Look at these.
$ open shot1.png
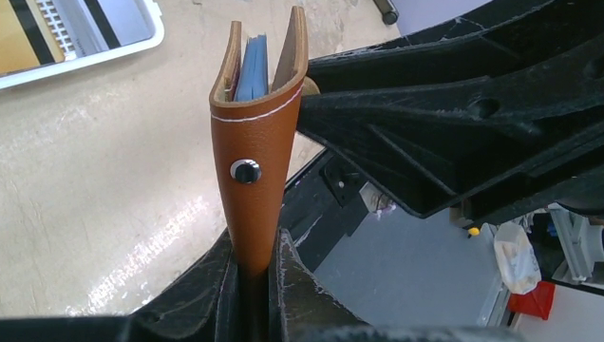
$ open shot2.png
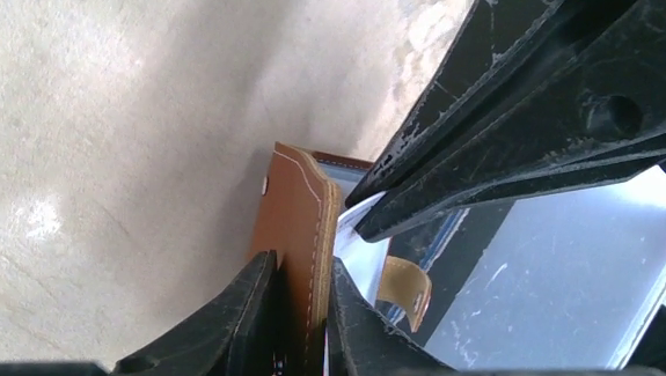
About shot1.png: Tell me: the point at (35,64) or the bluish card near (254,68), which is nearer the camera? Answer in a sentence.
From the camera's viewpoint, the closer of the point at (35,64) and the bluish card near (254,68) is the bluish card near (254,68).
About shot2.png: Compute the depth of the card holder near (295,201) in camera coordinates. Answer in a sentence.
The camera sees the card holder near (295,201) at a depth of 134 millimetres.
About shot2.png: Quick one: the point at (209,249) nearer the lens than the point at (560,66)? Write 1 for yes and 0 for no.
0
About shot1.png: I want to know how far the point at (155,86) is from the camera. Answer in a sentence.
From the lens, the point at (155,86) is about 441 millimetres away.
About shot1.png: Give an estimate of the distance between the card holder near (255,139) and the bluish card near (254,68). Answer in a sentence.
The Euclidean distance from the card holder near (255,139) to the bluish card near (254,68) measures 25 millimetres.
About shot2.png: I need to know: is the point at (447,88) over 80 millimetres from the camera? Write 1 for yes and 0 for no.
1
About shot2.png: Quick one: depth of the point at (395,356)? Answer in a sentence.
The distance from the camera to the point at (395,356) is 76 millimetres.
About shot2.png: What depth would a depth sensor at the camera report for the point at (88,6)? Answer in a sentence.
The camera sees the point at (88,6) at a depth of 151 millimetres.
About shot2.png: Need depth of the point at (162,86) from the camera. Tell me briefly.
The point at (162,86) sits 174 millimetres from the camera.
